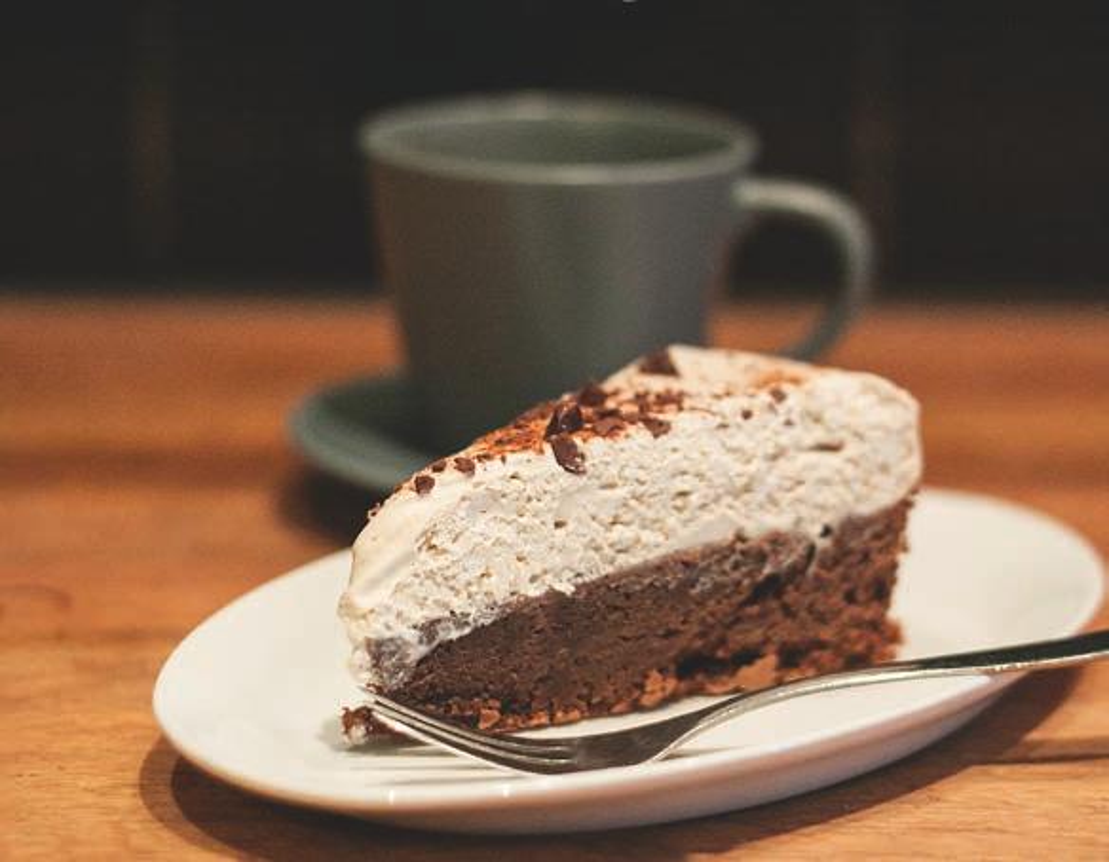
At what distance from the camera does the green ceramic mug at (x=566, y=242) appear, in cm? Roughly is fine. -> 55
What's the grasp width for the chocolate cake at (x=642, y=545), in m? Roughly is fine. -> 0.06
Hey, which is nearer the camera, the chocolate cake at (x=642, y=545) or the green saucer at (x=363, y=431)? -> chocolate cake
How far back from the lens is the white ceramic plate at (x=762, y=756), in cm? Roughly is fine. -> 41
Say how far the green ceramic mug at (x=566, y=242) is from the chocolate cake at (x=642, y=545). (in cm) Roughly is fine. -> 10
